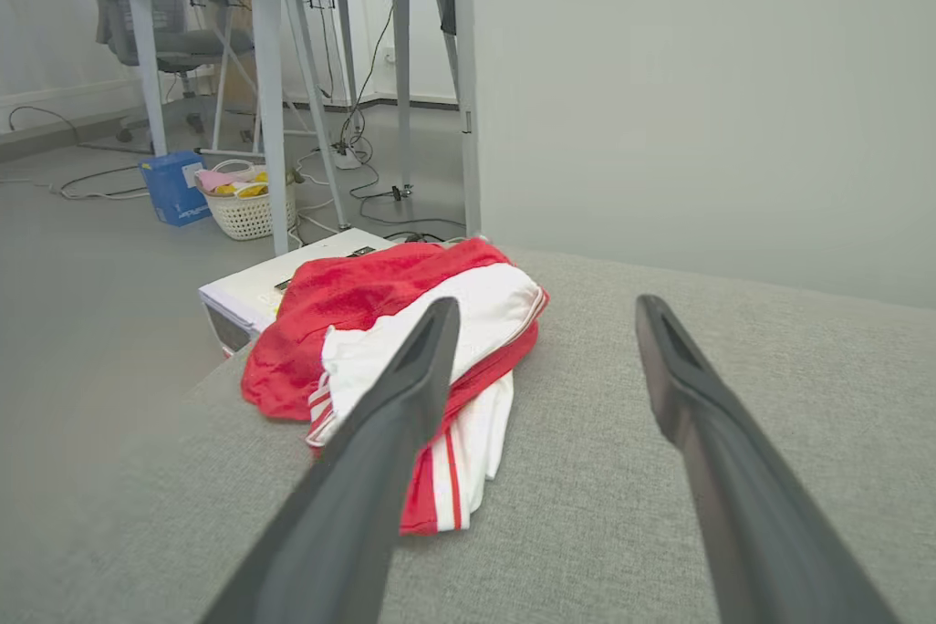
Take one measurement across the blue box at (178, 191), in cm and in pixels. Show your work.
True span: about 21.4 cm
Edges: (167, 154), (188, 222)
Span in the image = sqrt((188 - 167)^2 + (222 - 154)^2) = 71 px
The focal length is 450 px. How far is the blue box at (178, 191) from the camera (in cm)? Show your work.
Distance from the camera = focal length * true span / span in the image = 450 * 21.4 / 71 = 135.6 cm
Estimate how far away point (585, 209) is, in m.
0.714
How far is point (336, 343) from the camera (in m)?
0.278
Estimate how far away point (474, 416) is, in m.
0.263
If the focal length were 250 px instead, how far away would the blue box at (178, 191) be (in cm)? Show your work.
Distance from the camera = focal length * true span / span in the image = 250 * 21.4 / 71 = 75.4 cm
